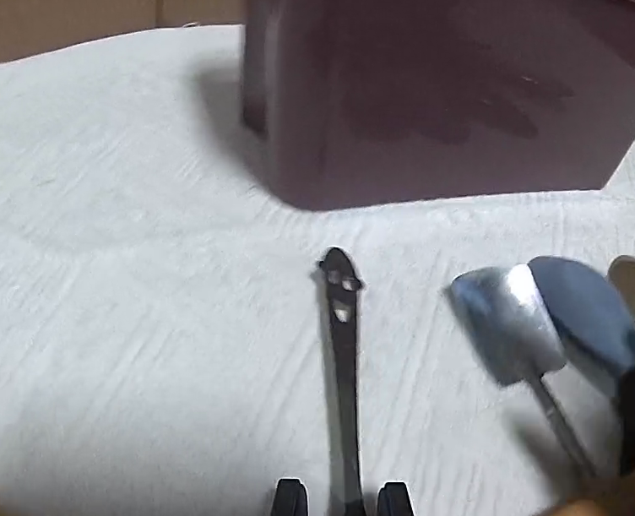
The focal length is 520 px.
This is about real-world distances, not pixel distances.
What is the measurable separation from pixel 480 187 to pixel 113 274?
0.482ft

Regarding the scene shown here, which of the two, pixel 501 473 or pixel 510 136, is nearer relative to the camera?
pixel 501 473

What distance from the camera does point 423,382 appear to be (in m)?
0.148

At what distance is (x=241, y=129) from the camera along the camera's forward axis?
224 millimetres

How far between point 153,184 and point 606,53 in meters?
0.181

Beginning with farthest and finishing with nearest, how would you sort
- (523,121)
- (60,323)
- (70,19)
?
(70,19) > (523,121) > (60,323)

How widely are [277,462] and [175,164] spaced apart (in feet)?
0.419

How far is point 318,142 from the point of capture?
17.2 centimetres

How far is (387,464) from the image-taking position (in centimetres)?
12.9

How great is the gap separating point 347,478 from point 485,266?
9.7 cm

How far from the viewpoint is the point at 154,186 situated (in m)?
0.192

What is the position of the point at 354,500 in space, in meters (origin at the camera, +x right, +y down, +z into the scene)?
(0.009, 0.061, 0.121)

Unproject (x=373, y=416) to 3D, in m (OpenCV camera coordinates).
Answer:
(0.016, 0.044, 0.139)

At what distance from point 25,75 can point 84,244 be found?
154 mm

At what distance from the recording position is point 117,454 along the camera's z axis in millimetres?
122

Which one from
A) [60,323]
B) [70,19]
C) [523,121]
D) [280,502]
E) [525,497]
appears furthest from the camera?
[70,19]

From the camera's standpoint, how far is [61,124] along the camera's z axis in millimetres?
217

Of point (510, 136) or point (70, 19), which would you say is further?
point (70, 19)

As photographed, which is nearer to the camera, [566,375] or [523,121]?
[566,375]

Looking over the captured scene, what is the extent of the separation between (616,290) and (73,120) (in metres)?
0.241

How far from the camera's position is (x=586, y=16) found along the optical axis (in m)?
0.153

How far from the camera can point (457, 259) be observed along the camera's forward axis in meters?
0.185

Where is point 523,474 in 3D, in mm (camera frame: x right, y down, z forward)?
(60, 60, 131)
